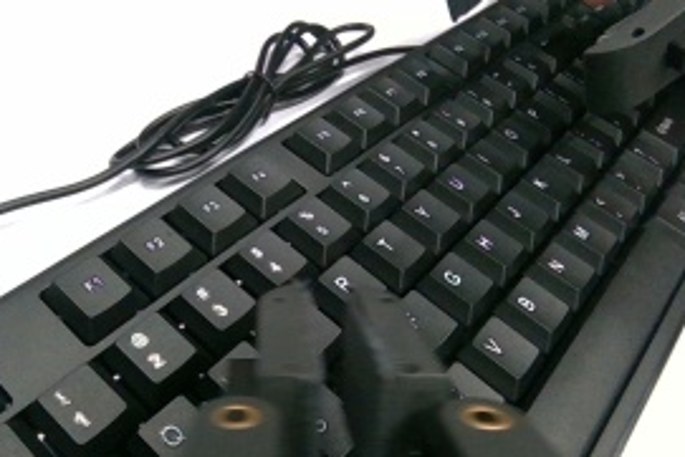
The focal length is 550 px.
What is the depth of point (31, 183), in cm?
17.4
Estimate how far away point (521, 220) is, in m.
0.16
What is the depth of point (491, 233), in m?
0.16
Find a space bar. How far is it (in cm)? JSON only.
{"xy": [569, 410], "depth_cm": 13.0}
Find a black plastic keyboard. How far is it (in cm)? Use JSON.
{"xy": [532, 213], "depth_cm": 16.6}
